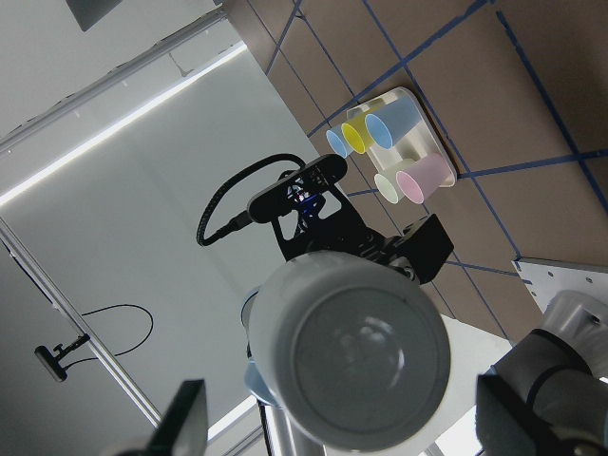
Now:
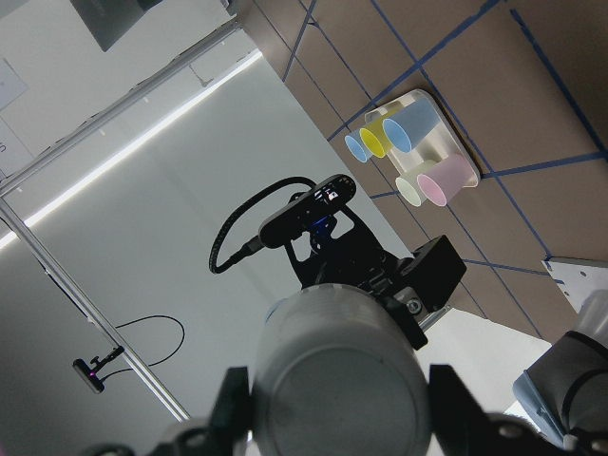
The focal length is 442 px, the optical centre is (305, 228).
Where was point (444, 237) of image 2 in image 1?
[433, 215]
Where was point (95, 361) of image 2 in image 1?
[58, 349]
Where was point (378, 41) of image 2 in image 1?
[365, 37]
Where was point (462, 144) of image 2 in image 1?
[441, 144]
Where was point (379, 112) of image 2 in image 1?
[361, 109]
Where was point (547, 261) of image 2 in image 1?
[517, 262]
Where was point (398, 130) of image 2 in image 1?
[380, 126]
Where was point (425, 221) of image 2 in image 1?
[400, 221]
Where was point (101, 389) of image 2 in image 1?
[63, 377]
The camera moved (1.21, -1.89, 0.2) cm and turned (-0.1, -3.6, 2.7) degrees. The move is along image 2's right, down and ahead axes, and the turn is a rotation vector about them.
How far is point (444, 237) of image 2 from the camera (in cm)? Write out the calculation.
Same point in image 1: (433, 215)
Lens distortion: small
With the camera's turn undone = (433, 215) rotated by (0.1, 3.6, -2.7) degrees = (463, 207)
Disparity in y = 207 - 237 = -30 px
Pixels from centre = 207 - 228 = -21 px
Depth = (focal length * move down - pixels from centre * move ahead) / disparity = (442 * (-1.89) - (-21) * 0.2) / (-30) = (-835.38 - (-4.2)) / (-30) = -831.18 / (-30) = 27.7 cm
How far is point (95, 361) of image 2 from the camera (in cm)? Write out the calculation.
Same point in image 1: (58, 349)
Lens distortion: small
With the camera's turn undone = (58, 349) rotated by (0.1, 3.6, -2.7) degrees = (99, 355)
Disparity in y = 355 - 361 = -6 px, too small to triangulate
Depth ~ 135.8 cm
